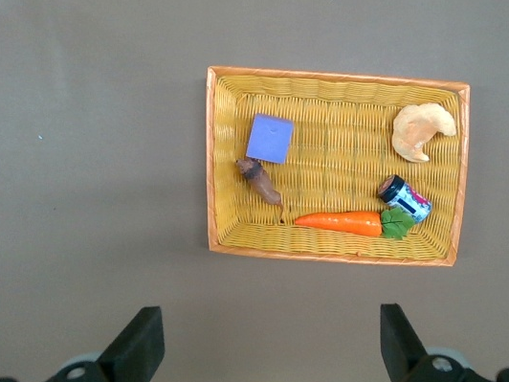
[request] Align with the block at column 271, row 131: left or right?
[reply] Left
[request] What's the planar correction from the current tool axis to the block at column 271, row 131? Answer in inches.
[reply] 1.0 in left and 3.1 in up
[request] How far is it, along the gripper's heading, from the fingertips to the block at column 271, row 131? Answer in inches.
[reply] 15.9 in
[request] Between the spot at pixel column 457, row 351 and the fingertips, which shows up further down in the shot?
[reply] The spot at pixel column 457, row 351
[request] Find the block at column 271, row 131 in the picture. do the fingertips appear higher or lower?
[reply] Lower
